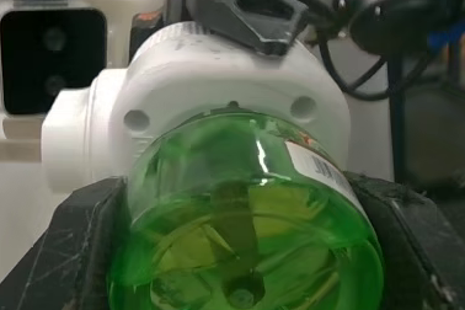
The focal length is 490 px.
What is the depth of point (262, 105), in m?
0.10
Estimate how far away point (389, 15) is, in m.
0.27
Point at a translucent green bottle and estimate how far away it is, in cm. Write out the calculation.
Pixel: (246, 271)
Endpoints: (122, 226), (382, 278)
Apparent span = sqrt((382 - 122)^2 + (278 - 226)^2) = 265 px
True span ≈ 4.0 cm
Depth = focal length * true span / apparent span = 490 * 4.0 / 265 = 7.4 cm
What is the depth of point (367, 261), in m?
0.07
